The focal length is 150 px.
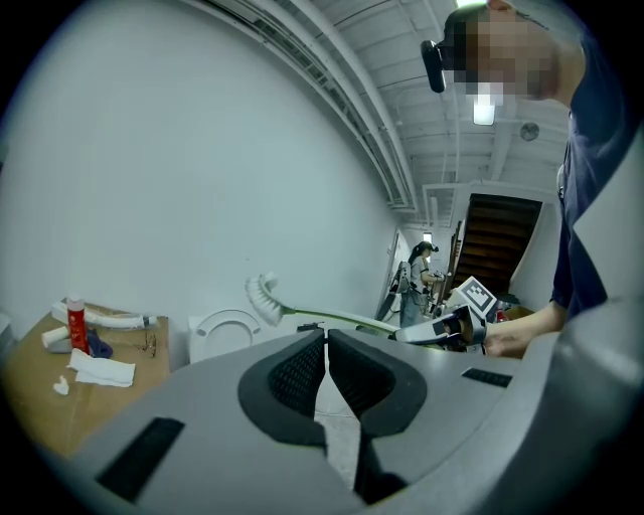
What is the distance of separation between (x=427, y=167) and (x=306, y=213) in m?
2.046

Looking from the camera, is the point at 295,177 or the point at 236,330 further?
the point at 295,177

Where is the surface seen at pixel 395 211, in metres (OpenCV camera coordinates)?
(1.589, -0.974, 3.013)

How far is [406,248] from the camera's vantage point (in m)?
4.010

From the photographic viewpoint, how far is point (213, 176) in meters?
0.653

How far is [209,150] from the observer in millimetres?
600

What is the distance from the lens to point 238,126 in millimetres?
673

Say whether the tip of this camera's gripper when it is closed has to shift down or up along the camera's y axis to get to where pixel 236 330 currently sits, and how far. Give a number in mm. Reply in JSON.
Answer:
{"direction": "down", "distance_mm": 303}

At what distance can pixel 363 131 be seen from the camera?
136.1 centimetres

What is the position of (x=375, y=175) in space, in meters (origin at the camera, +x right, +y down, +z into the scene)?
(0.825, -1.250, 2.099)

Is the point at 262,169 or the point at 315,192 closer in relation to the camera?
the point at 262,169

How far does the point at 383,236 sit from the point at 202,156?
2.697 m

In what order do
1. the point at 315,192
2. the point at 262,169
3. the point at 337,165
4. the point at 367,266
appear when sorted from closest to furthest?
1. the point at 262,169
2. the point at 315,192
3. the point at 337,165
4. the point at 367,266

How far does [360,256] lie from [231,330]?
1.722 metres

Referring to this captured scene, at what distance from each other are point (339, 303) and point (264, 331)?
0.987 m

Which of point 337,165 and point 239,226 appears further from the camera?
point 337,165

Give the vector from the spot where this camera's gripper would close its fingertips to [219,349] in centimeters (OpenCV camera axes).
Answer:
(-48.4, 38.0, 45.8)

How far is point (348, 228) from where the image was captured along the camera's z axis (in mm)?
1706

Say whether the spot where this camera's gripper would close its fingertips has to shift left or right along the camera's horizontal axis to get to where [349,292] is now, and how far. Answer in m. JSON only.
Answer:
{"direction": "right", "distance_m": 0.349}

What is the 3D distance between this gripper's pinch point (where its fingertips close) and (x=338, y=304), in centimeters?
173.4

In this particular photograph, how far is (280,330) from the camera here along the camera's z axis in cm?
113.8

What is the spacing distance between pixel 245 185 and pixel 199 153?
0.309m

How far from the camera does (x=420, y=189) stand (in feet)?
7.508

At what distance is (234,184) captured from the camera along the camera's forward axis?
2.463 feet

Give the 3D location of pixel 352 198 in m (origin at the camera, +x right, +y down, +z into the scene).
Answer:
(0.357, -0.680, 1.686)

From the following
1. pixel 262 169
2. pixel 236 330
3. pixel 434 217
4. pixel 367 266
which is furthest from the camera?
pixel 434 217

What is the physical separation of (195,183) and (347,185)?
1.415m
